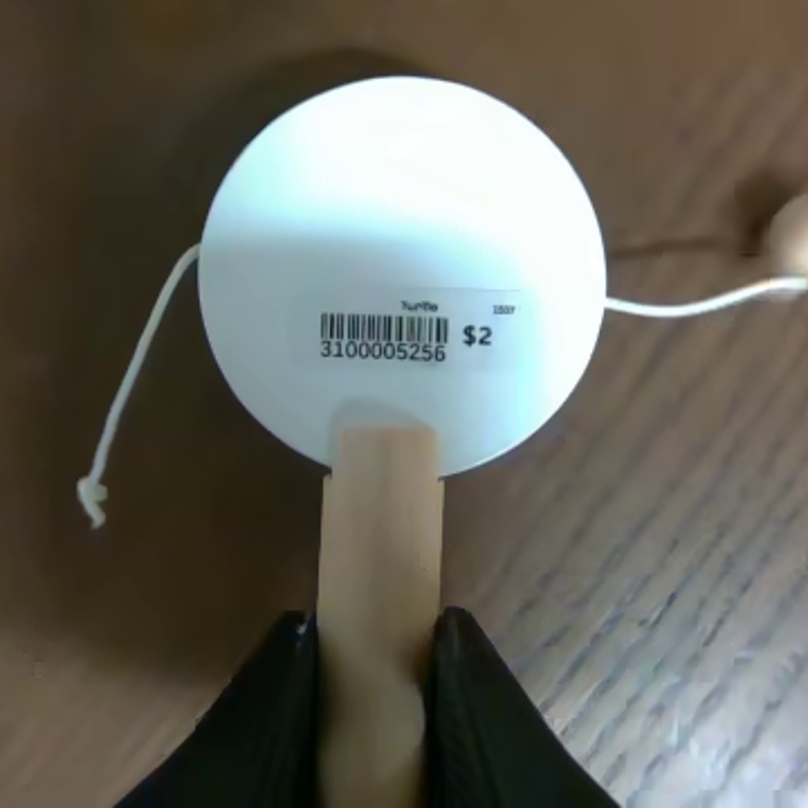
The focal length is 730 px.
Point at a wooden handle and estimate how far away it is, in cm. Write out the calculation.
Location: (378, 604)
Edges: (316, 616), (433, 620)
Size in the image = √((433 - 316)² + (620 - 616)²) = 117 px
True size ≈ 1.4 cm
Depth = focal length · true size / size in the image = 730 · 1.4 / 117 = 8.7 cm
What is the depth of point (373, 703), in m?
0.082
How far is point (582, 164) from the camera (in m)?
0.107
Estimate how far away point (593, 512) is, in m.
0.108
